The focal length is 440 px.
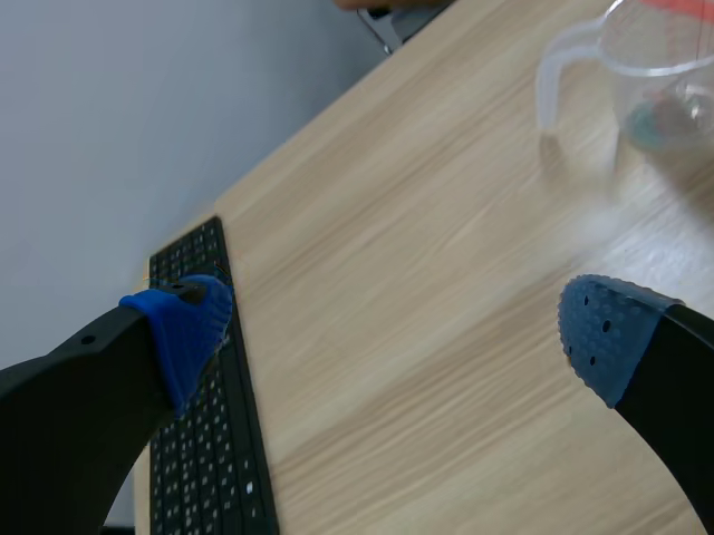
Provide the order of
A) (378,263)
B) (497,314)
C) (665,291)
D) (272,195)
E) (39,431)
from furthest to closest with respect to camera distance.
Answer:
(272,195) → (378,263) → (497,314) → (665,291) → (39,431)

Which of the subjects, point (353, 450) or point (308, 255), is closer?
point (353, 450)

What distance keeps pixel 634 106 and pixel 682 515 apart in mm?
258

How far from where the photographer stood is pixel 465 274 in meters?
0.35

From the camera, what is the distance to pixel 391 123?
1.625ft

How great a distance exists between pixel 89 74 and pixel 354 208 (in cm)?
43.3

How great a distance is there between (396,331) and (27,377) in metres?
0.30

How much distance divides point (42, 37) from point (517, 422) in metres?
0.69

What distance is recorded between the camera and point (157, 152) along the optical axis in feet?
2.17

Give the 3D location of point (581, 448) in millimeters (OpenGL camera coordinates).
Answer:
(128, -100, -252)

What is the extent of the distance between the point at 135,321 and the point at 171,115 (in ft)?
2.30

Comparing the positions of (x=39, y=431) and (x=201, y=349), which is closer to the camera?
(x=39, y=431)

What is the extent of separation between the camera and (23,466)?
0.197ft

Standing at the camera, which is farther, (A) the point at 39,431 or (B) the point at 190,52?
(B) the point at 190,52

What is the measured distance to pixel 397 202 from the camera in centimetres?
42.7

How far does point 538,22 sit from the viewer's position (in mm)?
454

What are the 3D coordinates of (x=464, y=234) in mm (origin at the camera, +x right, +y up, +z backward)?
(87, 35, -368)

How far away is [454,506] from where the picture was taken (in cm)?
27.0

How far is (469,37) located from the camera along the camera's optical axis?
50.3 centimetres

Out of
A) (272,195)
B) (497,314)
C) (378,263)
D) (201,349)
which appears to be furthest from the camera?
(272,195)

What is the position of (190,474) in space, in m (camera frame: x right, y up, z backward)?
(-0.145, -0.169, -0.370)

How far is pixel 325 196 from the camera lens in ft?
1.61

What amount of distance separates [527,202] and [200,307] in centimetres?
31.1
